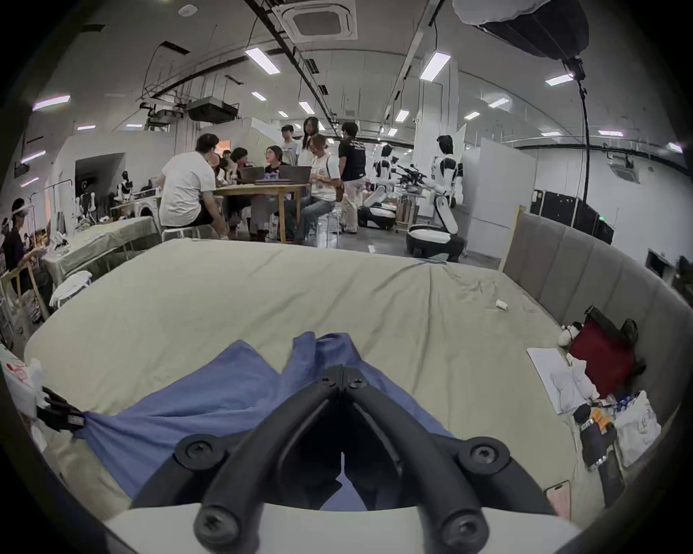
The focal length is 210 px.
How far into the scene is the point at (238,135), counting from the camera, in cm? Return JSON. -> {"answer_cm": 504.3}
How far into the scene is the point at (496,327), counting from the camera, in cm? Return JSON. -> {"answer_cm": 48.2}
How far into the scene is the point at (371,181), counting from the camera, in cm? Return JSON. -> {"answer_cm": 344.0}
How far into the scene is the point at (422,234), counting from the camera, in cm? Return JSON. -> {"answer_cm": 225.7}
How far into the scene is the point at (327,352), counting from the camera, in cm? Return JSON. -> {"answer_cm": 36.0}
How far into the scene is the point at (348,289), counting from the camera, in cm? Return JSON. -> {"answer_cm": 62.4}
